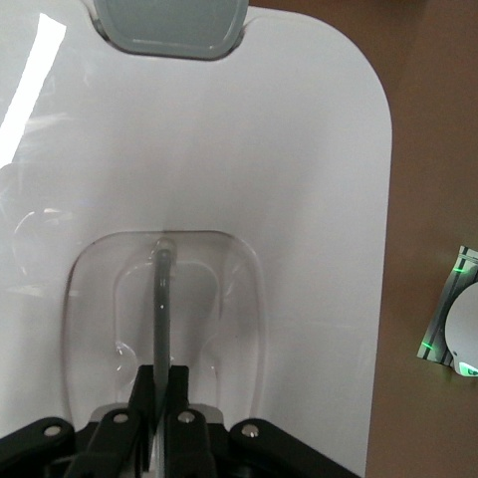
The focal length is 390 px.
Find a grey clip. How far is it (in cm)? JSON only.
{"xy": [181, 29], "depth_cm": 16.6}
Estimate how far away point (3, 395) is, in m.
0.18
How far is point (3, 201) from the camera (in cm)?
17.2
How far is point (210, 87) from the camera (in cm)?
17.3
